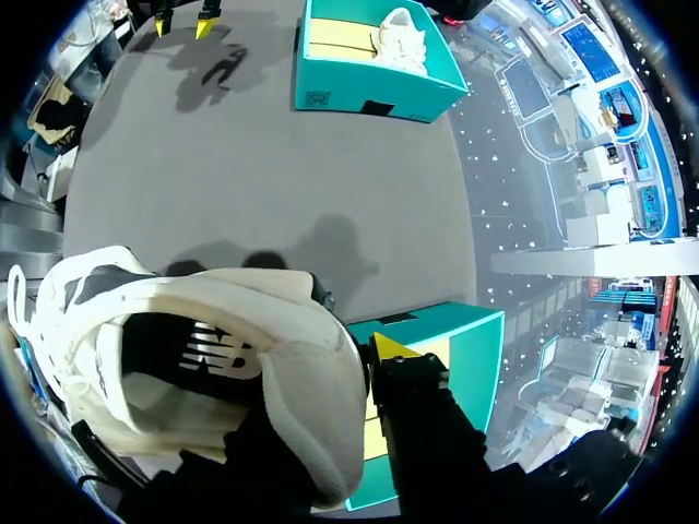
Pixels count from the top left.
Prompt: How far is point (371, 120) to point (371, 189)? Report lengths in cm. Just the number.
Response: 15.1

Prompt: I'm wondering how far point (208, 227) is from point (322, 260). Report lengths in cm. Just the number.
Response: 20.2

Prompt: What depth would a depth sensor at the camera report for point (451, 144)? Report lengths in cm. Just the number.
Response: 46.6

